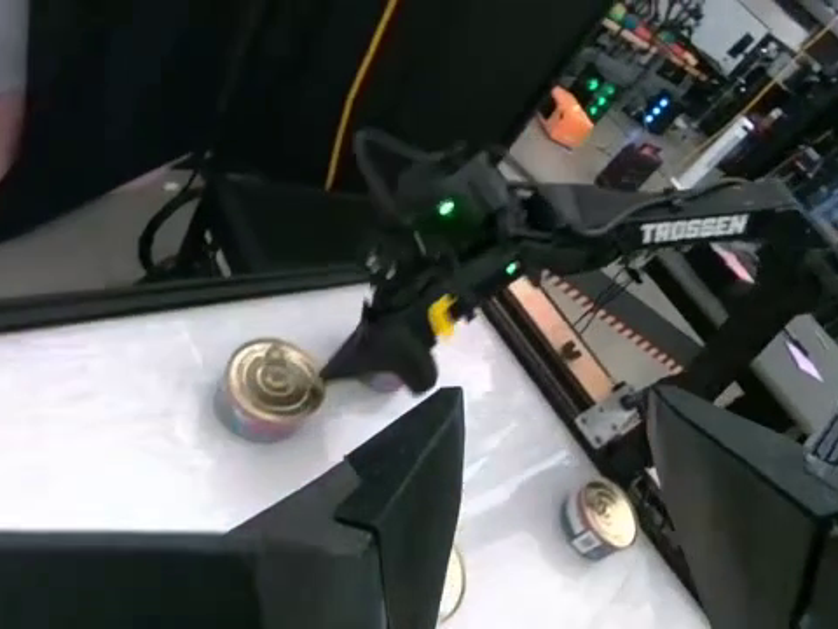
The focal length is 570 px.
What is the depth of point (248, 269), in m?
0.985
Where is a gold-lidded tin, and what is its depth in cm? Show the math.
Position in the image: (273, 385)
Edge pixels: (247, 437), (292, 347)
Span in the image = √((292 - 247)² + (437 - 347)²) = 101 px
Actual span ≈ 8.9 cm
Distance = focal length · actual span / span in the image = 570 · 8.9 / 101 = 50.2 cm
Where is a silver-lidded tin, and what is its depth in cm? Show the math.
Position in the image: (597, 514)
Edge pixels: (583, 488), (614, 550)
Span in the image = √((614 - 583)² + (550 - 488)²) = 69 px
Actual span ≈ 7.4 cm
Distance = focal length · actual span / span in the image = 570 · 7.4 / 69 = 61.1 cm
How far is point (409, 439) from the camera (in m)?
0.081
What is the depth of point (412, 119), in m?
1.664
